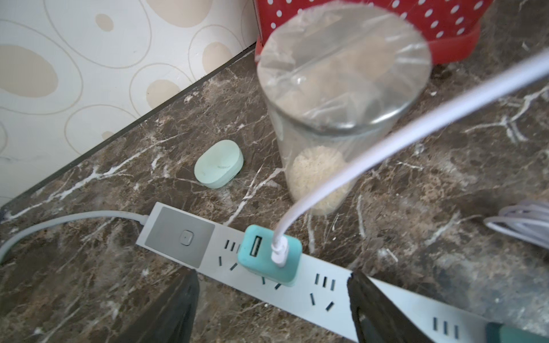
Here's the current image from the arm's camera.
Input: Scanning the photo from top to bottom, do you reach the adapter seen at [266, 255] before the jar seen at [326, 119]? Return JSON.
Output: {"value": "no"}
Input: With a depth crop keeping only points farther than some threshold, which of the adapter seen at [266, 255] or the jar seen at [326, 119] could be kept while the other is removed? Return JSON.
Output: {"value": "the adapter"}
